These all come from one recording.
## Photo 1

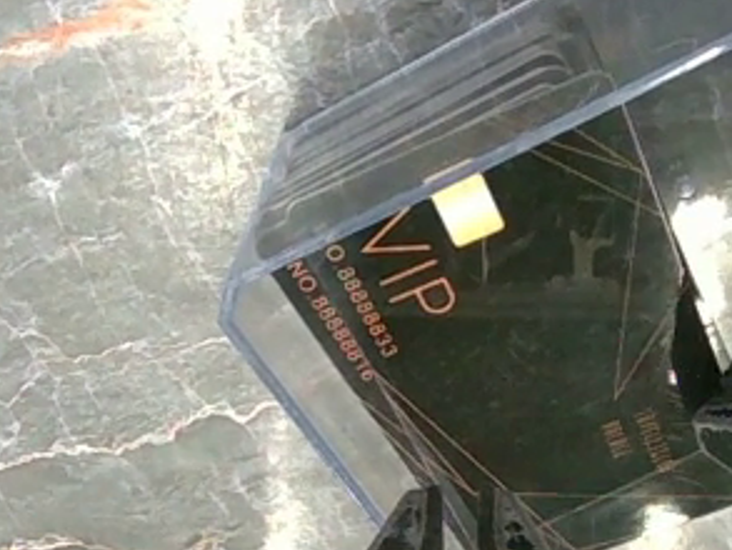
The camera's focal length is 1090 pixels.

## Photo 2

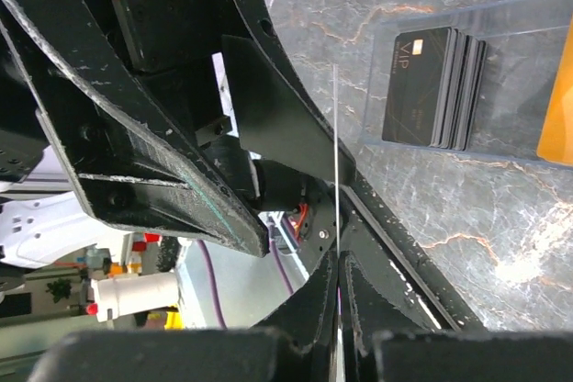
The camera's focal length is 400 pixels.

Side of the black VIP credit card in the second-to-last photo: right.
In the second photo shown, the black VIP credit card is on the right.
